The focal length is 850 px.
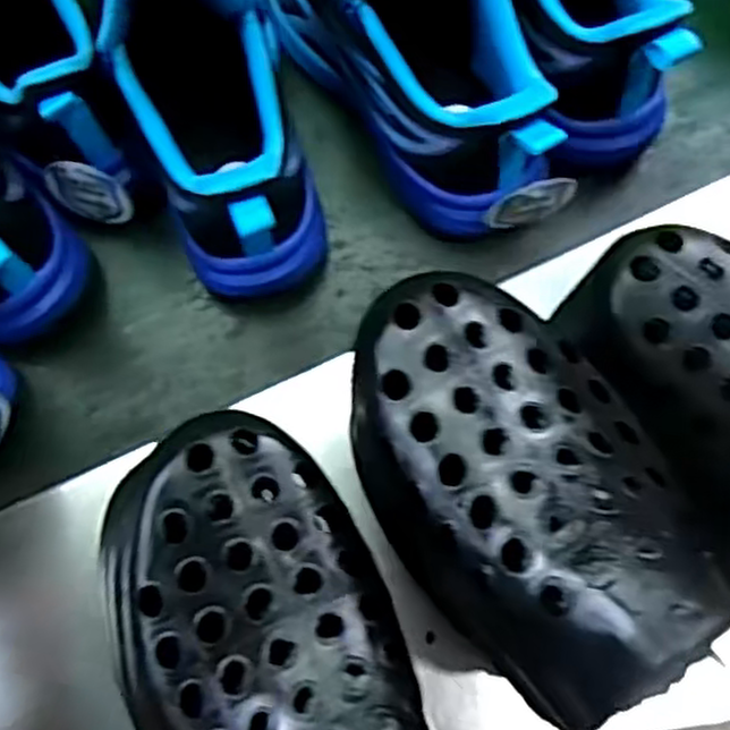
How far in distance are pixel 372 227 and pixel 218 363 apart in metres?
0.12

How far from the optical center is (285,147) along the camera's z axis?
401 mm

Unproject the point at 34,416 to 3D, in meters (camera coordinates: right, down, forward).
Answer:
(-0.186, 0.029, 0.474)

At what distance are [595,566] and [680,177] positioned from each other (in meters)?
0.33

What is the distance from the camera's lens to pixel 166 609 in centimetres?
27.1

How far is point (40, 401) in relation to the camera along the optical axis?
1.560ft

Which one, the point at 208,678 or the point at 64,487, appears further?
the point at 64,487

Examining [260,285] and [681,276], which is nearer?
[681,276]

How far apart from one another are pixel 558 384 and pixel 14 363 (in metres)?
0.31

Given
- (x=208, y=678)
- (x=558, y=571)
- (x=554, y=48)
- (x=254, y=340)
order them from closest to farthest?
(x=558, y=571) < (x=208, y=678) < (x=554, y=48) < (x=254, y=340)

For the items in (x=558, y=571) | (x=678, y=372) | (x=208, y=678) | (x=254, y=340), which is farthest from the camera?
(x=254, y=340)

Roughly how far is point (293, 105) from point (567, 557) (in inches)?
14.69

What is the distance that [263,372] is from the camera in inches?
18.23

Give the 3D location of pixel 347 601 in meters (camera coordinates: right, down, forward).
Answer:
(-0.006, 0.073, 0.266)

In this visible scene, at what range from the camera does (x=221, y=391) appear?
453 mm

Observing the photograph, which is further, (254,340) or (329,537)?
(254,340)

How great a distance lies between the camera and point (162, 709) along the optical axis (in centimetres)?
26.8

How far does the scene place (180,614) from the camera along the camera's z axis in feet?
0.88

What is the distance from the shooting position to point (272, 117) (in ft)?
1.32

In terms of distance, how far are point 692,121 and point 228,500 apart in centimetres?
38.1

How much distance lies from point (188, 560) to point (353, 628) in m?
0.06

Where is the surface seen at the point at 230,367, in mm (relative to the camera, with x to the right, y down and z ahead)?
(-73, 1, 459)

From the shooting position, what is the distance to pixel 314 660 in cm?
25.7
